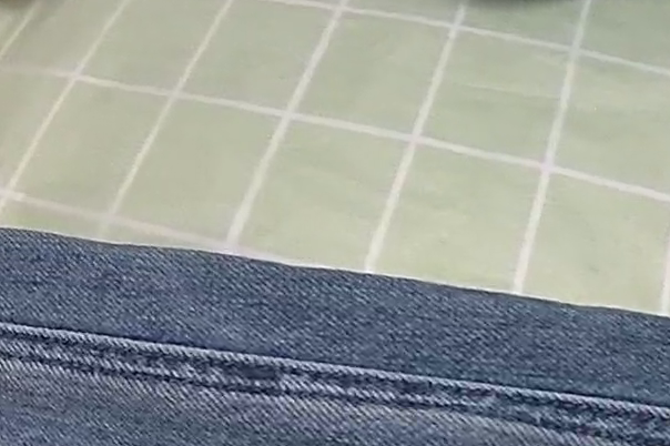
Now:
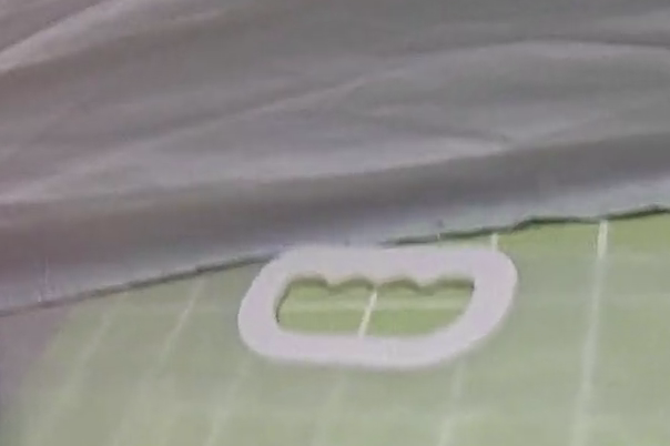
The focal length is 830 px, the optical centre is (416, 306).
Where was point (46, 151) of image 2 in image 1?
out of view
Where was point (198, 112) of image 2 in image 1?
out of view
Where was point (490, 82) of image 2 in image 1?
out of view
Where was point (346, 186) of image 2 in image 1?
out of view
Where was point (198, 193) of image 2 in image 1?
out of view
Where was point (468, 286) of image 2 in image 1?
out of view
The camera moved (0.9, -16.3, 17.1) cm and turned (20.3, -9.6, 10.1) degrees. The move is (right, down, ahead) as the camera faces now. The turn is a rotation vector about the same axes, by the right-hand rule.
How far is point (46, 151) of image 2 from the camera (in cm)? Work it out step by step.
Match in image 1: out of view, so can't triangulate
Estimated depth ≈ 30.0 cm
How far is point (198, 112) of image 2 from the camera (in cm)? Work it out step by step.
Match in image 1: out of view, so can't triangulate
Estimated depth ≈ 28.3 cm
